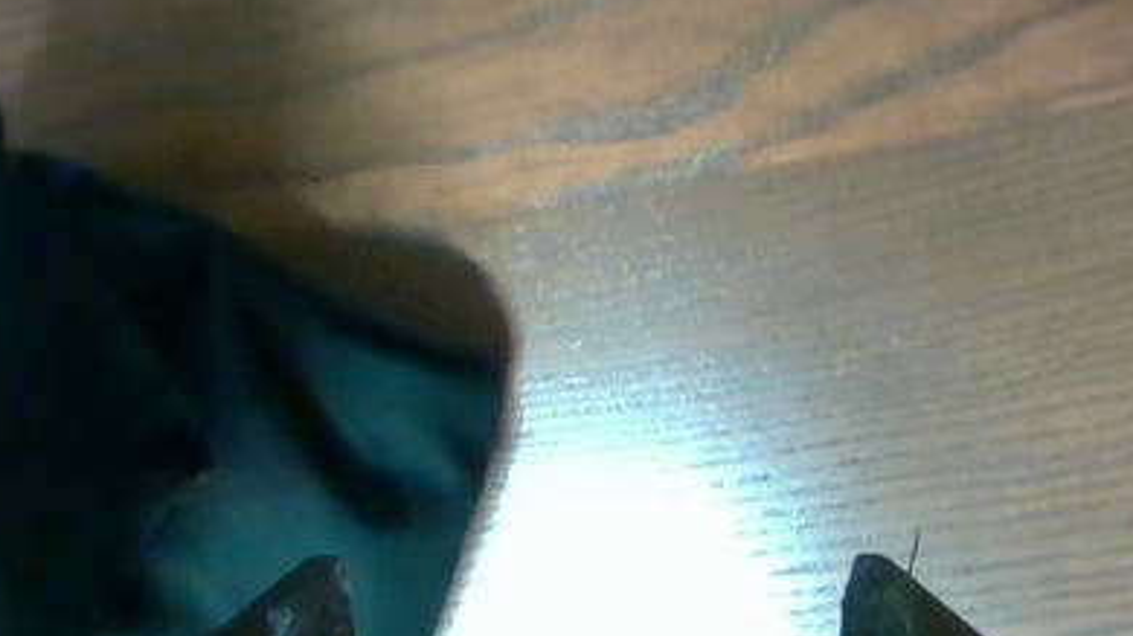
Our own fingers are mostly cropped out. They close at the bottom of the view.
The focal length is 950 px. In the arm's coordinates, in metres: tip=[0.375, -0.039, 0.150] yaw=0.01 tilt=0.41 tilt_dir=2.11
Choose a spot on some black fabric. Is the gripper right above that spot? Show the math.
Black fabric: at (85, 422)
Spot straight below the gripper: (730, 374)
Gap right in the picture ≈ -0.167 m
Gap up in the picture ≈ -0.014 m
Picture right, in the arm's axes = (cos(yaw), sin(yaw)) = (cos(0.01), sin(0.01)) = (1.000, 0.010)
Picture up, in the arm's axes = (-sin(yaw), cos(yaw)) = (-0.010, 1.000)
Move = gap right × picture right + gap up × picture up = -0.167 × (1.000, 0.010) + (-0.014) × (-0.010, 1.000) = (-0.167, -0.016) m
Target = tip + move = (0.375, -0.039) + (-0.167, -0.016) = (0.208, -0.055) m
Length of the move = √((-0.167)² + (-0.016)²) = 0.168 m
Lined up (within 0.02 m)? 0.168 ≥ 0.02, so no
